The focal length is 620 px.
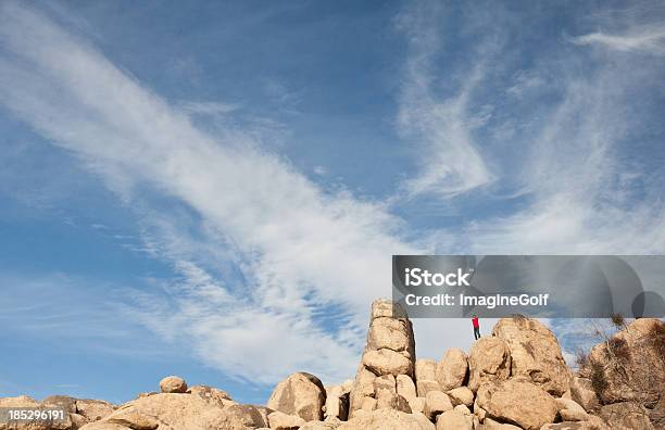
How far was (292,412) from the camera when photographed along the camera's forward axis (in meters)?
41.6

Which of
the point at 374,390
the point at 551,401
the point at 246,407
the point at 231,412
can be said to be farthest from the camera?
the point at 374,390

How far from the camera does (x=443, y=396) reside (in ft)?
127

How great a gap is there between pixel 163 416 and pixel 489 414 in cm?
1978

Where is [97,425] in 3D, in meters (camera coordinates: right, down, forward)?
(-9.04, 8.08, 23.69)

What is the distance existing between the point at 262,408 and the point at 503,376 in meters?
15.8

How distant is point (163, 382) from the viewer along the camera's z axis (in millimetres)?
31281

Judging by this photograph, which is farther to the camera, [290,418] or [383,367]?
[383,367]

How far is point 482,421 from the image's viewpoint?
36406 millimetres

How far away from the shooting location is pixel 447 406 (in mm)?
38031

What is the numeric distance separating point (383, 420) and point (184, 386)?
15.0 meters

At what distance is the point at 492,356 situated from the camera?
39969 millimetres

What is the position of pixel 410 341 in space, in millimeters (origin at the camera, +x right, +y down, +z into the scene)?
(5804, 9457, 46062)

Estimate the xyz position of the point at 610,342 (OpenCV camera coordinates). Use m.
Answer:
(18.63, 8.57, 41.38)

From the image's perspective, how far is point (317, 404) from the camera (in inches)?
1661

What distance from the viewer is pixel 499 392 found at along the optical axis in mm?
35750

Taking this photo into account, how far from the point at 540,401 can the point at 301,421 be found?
44.4 ft

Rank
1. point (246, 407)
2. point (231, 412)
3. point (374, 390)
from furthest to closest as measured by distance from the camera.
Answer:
point (374, 390) > point (246, 407) > point (231, 412)

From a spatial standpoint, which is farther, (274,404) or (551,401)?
(274,404)

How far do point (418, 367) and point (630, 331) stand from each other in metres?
14.4

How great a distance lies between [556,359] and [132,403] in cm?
2812

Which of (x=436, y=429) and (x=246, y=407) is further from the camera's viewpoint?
(x=436, y=429)

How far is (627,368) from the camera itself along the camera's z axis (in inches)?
1540
